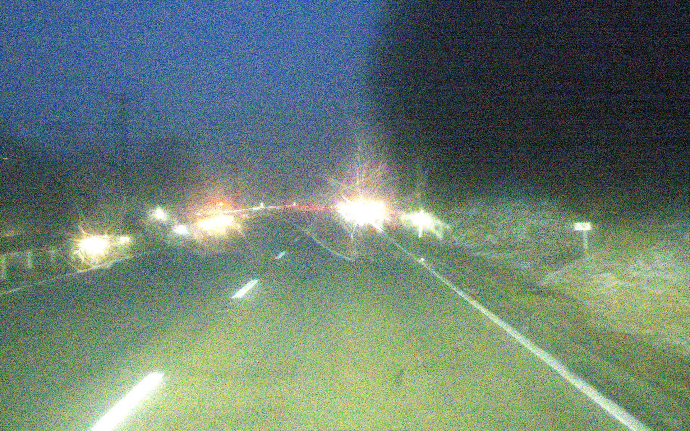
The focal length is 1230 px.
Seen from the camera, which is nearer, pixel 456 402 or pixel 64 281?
pixel 456 402

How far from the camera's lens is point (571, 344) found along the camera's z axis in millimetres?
12822

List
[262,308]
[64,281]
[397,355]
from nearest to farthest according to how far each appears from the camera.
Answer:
[397,355] < [262,308] < [64,281]

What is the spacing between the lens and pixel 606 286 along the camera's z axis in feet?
53.0

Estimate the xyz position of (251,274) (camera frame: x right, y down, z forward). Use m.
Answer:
(-1.75, 1.21, 23.59)

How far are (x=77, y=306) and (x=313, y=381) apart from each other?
742 cm

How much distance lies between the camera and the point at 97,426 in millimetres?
8097

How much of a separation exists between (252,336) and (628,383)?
476cm

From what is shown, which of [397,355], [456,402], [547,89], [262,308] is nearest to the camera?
[456,402]

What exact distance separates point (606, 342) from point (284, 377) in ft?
11.0

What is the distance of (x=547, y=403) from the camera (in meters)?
9.13

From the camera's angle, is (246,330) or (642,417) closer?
(642,417)

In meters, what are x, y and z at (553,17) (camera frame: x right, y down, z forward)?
(5.31, -4.85, 31.00)

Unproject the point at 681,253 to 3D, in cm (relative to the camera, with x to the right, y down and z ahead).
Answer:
(425, 53, 1544)

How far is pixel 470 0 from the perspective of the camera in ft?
153

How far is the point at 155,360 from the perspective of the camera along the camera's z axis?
11.4 metres

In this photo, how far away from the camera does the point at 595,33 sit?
3145cm

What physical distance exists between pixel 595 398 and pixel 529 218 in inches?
1058

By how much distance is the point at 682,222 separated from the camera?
17592mm

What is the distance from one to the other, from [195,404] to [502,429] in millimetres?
2308

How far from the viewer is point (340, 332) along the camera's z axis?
45.0 feet

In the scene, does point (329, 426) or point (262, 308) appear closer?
point (329, 426)

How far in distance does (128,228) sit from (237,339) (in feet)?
120
